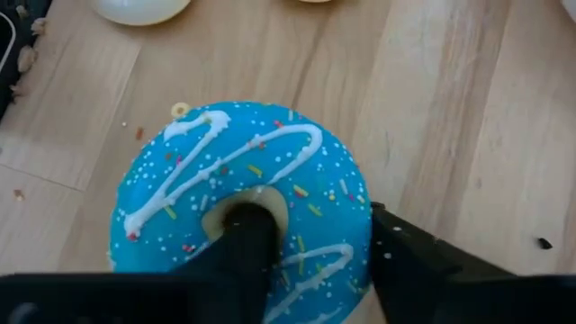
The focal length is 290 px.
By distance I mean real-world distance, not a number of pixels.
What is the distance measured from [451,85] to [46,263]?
0.15 m

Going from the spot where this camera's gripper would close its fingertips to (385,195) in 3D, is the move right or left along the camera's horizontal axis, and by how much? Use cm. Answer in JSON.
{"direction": "right", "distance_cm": 2.4}

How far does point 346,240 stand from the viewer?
0.265 ft

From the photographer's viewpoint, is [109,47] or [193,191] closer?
[193,191]

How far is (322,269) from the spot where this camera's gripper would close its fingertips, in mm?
31

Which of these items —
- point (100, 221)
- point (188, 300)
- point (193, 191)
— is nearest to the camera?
point (188, 300)

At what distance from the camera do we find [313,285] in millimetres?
80

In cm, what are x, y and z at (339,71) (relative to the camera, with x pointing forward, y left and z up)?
(10.6, -1.9, 3.3)

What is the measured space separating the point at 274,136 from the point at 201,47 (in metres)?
0.05

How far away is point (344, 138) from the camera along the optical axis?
0.10 m

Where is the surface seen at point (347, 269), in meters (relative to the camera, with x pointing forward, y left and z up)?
(0.081, -0.017, -0.030)

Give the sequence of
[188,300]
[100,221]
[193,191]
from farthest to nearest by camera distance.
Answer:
[100,221], [193,191], [188,300]

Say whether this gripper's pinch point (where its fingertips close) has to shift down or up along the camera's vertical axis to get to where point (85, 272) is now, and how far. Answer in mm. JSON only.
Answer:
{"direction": "down", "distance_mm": 19}

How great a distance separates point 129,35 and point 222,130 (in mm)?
59

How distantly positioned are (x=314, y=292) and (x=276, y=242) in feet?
0.06

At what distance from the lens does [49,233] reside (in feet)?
0.32

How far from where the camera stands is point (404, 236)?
0.241 feet

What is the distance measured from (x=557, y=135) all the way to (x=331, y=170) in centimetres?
9.0

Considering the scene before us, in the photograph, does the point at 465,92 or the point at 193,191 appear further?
the point at 465,92

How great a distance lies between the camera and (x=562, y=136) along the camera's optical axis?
0.346 feet

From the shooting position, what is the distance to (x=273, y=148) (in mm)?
81

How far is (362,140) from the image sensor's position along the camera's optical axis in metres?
0.10

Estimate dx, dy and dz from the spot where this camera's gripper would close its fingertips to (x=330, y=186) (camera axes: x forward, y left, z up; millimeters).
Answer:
(-27, -1, 12)

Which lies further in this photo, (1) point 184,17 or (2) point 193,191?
(1) point 184,17

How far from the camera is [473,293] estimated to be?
4.8 cm

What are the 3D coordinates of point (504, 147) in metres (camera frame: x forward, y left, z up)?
(0.105, -0.078, 0.006)

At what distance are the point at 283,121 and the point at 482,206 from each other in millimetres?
78
